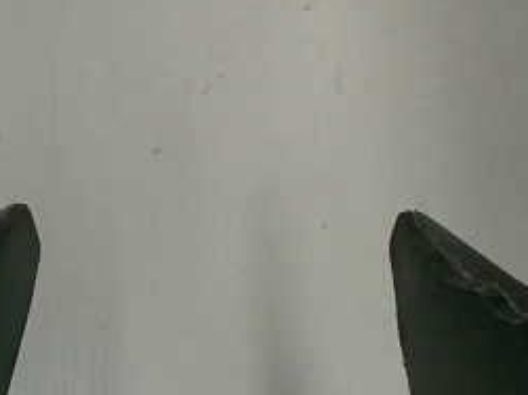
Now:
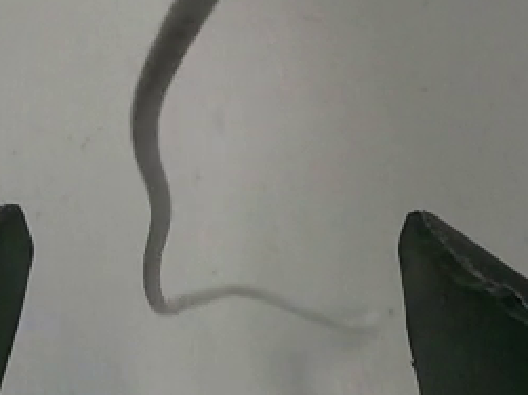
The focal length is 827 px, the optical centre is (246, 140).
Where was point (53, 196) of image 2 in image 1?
[174, 134]
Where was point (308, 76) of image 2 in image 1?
[429, 47]
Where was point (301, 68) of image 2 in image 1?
[423, 38]
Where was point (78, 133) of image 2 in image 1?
[200, 77]
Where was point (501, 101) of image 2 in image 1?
out of view
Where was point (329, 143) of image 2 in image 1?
[445, 115]
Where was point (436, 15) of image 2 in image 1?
out of view
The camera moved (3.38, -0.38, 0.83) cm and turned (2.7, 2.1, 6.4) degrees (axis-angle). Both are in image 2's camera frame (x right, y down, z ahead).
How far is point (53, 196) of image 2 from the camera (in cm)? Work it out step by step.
Same point in image 1: (174, 134)
Lens distortion: small
With the camera's turn undone = (174, 134) rotated by (-2.7, -2.1, -6.4) degrees = (145, 183)
Shift in x = 145 - 53 = 92 px
Pixels from centre = 145 - 246 = -101 px
Depth = (focal length × move right - pixels from centre × move ahead) / shift = (827 × 3.38 - (-101) × 0.83) / 92 = (2795.26 - (-83.83)) / 92 = 2879.09 / 92 = 31.3 cm
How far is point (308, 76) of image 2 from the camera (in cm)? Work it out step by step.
Same point in image 1: (429, 47)
Lens distortion: small
With the camera's turn undone = (429, 47) rotated by (-2.7, -2.1, -6.4) degrees = (388, 69)
Shift in x = 388 - 308 = 80 px
Pixels from centre = 388 - 246 = 142 px
Depth = (focal length × move right - pixels from centre × move ahead) / shift = (827 × 3.38 - 142 × 0.83) / 80 = (2795.26 - 117.86) / 80 = 2677.4 / 80 = 33.5 cm
